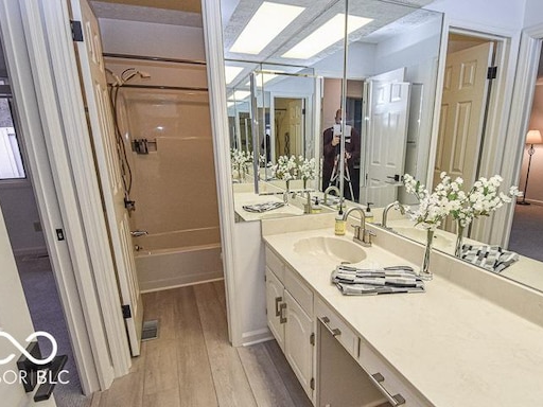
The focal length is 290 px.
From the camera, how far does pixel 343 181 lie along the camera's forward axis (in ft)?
6.69

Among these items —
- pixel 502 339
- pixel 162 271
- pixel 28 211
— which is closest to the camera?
pixel 502 339

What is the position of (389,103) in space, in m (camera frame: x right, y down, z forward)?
(0.71, -0.60, 1.69)

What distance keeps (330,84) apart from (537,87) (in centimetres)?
124

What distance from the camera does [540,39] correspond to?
901mm

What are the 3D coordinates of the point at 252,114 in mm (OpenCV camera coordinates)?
(-124, -615, 1994)

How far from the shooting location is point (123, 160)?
2.80 m

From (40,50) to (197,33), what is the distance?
1742 millimetres

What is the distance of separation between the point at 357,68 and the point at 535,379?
174cm

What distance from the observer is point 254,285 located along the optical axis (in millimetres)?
1962

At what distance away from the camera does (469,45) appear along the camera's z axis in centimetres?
115

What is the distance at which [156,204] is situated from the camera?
309 centimetres

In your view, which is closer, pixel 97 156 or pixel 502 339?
pixel 502 339

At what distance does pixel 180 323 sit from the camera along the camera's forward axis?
231cm

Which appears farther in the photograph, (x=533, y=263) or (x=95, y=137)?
(x=95, y=137)

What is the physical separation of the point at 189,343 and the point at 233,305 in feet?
1.56

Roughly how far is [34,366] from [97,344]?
123cm

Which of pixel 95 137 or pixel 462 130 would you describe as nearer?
pixel 462 130

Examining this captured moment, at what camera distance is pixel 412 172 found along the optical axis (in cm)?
150

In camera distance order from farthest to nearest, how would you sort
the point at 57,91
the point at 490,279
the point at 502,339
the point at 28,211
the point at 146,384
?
the point at 28,211
the point at 146,384
the point at 57,91
the point at 490,279
the point at 502,339

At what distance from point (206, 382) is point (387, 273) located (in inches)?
50.6

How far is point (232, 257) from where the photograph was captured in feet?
6.10

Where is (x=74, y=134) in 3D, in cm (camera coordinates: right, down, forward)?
(-97, -34, 146)
